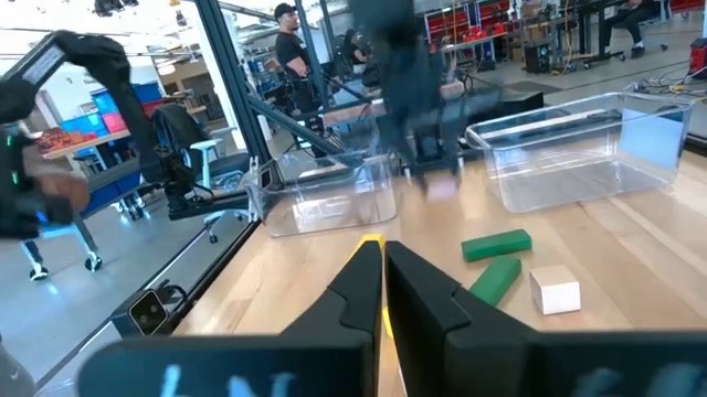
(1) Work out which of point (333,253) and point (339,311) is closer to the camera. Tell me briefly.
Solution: In the depth comparison of point (333,253) and point (339,311), the closer one is point (339,311).
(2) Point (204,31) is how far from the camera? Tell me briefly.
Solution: In this image, the depth of point (204,31) is roughly 69.5 centimetres.
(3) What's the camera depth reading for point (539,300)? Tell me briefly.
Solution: The distance from the camera to point (539,300) is 31.0 centimetres.
